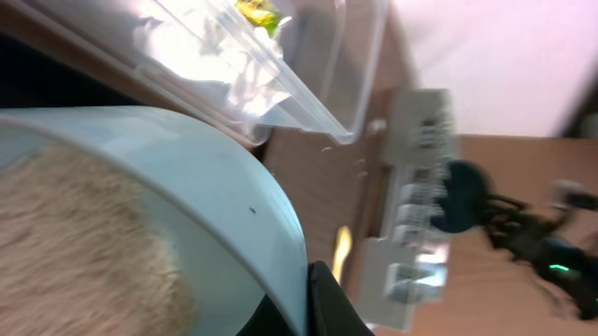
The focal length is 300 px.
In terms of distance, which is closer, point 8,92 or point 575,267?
point 8,92

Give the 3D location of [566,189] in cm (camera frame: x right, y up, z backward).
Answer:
(35.5, -2.7, -40.2)

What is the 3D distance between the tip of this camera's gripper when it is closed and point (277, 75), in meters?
0.097

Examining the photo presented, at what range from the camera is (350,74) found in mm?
237

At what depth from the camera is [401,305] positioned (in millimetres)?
530

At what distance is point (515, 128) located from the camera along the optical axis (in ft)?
3.225

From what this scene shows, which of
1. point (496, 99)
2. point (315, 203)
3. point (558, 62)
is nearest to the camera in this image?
point (315, 203)

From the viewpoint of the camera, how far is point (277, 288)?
0.211 feet

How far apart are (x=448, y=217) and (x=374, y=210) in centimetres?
32.0

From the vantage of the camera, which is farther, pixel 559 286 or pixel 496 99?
pixel 496 99

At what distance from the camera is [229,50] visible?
207mm

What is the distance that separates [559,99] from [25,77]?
1028mm

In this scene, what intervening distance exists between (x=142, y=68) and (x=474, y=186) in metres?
0.833

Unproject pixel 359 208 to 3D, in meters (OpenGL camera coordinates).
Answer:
(0.101, -0.070, -0.530)

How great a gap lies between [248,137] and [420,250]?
41.1 cm

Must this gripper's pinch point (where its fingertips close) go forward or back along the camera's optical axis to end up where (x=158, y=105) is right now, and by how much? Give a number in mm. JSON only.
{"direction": "forward", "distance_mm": 102}

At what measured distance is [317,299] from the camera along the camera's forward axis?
0.068 metres

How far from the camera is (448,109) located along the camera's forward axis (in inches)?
24.64

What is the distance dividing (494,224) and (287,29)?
0.378 meters

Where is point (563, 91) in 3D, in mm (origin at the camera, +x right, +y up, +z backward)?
(645, 191, -738)

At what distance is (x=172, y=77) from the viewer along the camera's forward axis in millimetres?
195

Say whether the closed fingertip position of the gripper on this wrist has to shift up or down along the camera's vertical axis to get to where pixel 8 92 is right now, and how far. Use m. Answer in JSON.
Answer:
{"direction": "up", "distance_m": 0.068}

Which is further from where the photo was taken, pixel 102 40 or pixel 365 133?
pixel 365 133

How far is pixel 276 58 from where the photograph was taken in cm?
13.9

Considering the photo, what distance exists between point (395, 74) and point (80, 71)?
59.1 cm

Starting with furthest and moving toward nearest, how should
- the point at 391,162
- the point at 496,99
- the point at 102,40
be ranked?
the point at 496,99, the point at 391,162, the point at 102,40

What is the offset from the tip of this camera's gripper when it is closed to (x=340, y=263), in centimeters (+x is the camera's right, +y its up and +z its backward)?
(6.3, -11.8, -38.7)
